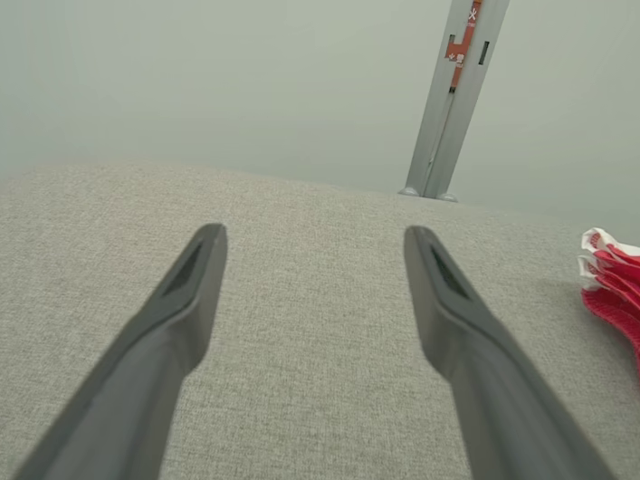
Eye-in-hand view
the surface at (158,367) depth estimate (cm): 7.2
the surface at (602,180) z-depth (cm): 78.6
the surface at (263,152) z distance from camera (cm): 77.7
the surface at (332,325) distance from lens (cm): 28.1
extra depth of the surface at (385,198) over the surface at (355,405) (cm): 21.5
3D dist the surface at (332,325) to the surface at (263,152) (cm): 54.9
